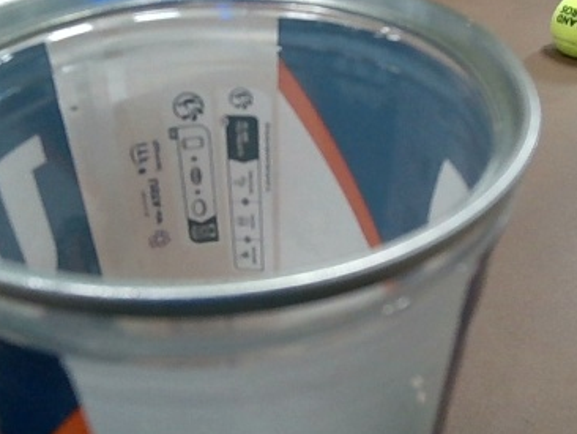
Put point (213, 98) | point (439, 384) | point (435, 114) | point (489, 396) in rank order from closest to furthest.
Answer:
point (439, 384) → point (435, 114) → point (213, 98) → point (489, 396)

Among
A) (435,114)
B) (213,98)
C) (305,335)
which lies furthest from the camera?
(213,98)

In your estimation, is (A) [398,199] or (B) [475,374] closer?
(A) [398,199]

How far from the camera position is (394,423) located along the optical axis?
88 millimetres

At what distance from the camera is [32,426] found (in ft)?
0.259

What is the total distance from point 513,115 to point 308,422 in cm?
5.9

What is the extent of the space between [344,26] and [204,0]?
3.2 centimetres

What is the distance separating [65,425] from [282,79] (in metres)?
0.092

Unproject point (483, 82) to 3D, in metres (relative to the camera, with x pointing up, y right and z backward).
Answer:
(0.024, 0.035, -0.111)

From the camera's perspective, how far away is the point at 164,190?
15.3 centimetres

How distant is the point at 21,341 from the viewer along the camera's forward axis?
70 mm

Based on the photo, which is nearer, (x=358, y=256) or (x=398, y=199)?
(x=358, y=256)

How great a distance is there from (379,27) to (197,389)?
0.292ft

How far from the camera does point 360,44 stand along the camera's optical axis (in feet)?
0.437

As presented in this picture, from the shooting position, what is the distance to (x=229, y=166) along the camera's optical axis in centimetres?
15.4

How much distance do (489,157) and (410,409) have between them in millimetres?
43

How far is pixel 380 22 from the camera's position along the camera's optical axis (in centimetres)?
13.0

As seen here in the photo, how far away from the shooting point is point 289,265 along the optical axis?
6.36 inches

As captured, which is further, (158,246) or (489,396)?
(489,396)

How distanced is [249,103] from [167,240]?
4.2cm

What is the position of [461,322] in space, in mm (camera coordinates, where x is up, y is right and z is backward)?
(-59, 97, -340)

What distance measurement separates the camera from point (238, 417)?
0.246 ft

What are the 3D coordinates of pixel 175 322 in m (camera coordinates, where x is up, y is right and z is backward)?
(-0.012, -0.012, -0.066)
